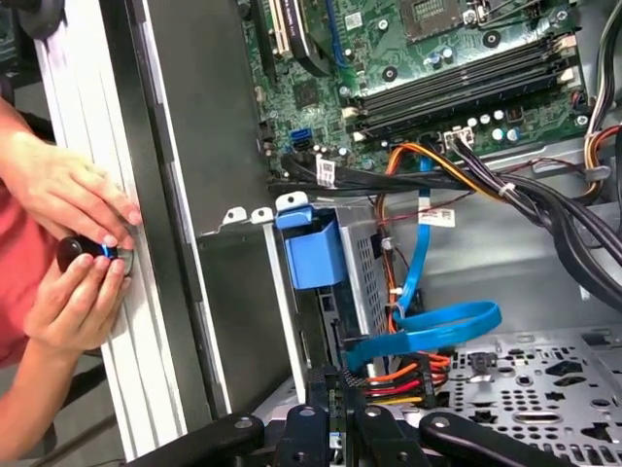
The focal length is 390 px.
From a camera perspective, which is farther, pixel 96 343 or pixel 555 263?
pixel 96 343

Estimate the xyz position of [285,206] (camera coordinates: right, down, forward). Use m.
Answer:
(-0.012, -0.016, 0.194)

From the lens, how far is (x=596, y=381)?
22.6 centimetres

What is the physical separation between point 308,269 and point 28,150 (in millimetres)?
422

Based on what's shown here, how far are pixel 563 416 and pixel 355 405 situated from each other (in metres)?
0.143

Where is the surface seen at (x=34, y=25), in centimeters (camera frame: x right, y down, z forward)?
(-33.7, -26.0, 46.9)

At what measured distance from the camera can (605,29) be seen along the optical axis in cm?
24.9

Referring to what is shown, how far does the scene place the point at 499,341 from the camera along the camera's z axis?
30.8 centimetres

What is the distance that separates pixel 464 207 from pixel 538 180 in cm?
5.6

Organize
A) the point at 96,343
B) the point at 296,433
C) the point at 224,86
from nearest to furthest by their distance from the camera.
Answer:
the point at 296,433 < the point at 224,86 < the point at 96,343

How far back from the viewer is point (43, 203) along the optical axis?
41.2 centimetres

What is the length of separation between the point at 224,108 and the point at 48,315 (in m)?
0.296

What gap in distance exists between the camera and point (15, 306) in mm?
580

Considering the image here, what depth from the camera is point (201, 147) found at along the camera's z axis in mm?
238

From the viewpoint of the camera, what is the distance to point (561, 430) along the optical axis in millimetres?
188

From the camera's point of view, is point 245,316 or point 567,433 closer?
point 567,433

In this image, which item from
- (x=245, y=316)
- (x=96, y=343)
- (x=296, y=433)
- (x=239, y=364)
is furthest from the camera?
(x=96, y=343)

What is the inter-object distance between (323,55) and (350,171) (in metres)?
0.104

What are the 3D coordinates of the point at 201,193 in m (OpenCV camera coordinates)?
(-0.062, -0.026, 0.225)

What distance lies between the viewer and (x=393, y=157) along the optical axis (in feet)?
0.909

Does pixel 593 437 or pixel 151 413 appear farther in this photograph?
pixel 151 413

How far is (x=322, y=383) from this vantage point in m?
0.143

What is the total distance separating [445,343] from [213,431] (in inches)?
4.90
